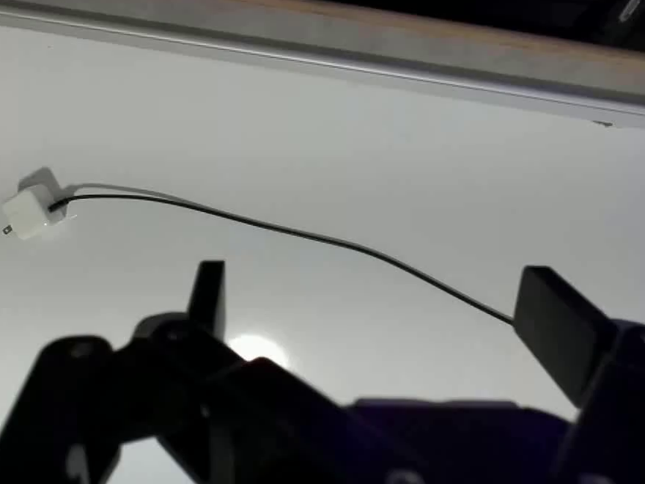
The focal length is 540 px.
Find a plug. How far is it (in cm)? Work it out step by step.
Pixel: (30, 217)
Edges: (5, 226), (53, 197)
Size in pixels = √((53 - 5)² + (226 - 197)²) = 56 px
Physical size ≈ 5.7 cm
Distance from the camera = focal length · physical size / size in pixels = 540 · 5.7 / 56 = 55.0 cm
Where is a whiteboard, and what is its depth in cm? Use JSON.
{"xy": [483, 189], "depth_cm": 47.0}
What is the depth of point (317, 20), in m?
0.470
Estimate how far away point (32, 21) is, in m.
0.519
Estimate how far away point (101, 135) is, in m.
0.536
